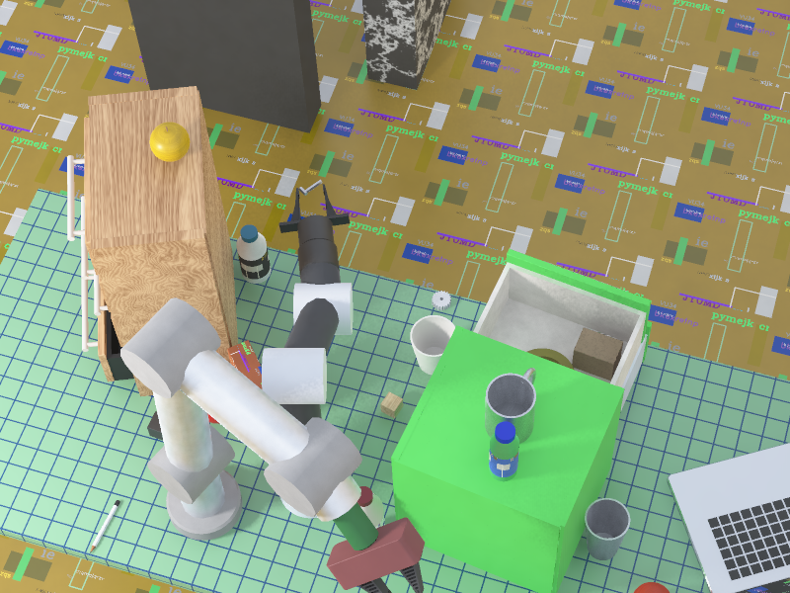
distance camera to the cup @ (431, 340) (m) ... 3.09
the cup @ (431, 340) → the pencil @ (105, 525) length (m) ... 0.64
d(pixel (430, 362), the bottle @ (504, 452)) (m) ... 0.48
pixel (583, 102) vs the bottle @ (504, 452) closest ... bottle @ (504, 452)
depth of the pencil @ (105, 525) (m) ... 2.94
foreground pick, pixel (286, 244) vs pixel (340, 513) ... pixel (340, 513)
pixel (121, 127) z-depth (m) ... 2.77
